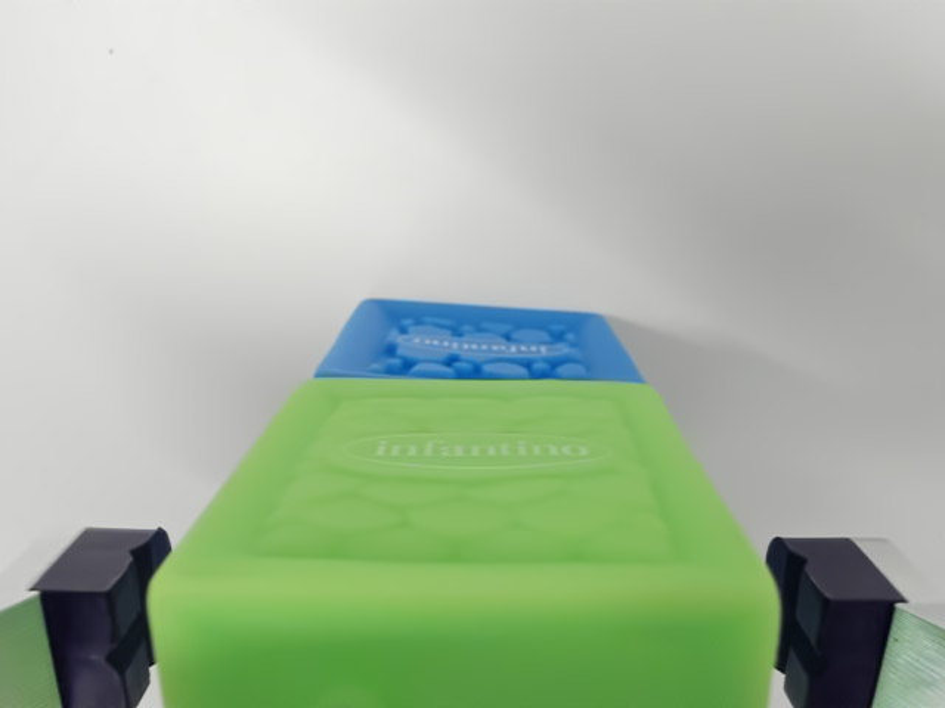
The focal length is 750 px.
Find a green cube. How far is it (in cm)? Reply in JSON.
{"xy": [421, 545], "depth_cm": 6.8}
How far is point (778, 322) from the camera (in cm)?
16.4
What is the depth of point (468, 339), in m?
0.142
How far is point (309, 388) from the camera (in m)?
0.103
